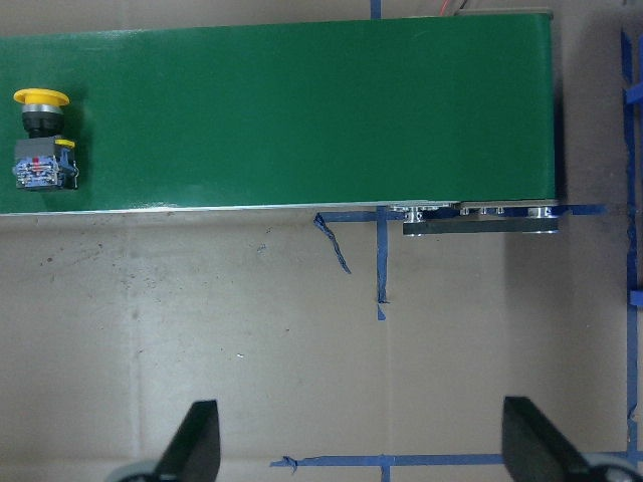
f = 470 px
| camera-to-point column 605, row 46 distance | 0.44 meters. |
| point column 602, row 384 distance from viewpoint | 0.45 meters. |
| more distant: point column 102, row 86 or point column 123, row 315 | Point column 123, row 315. |
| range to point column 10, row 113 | 0.40 meters. |
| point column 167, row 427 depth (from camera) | 0.47 meters. |
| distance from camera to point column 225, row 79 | 0.39 meters. |
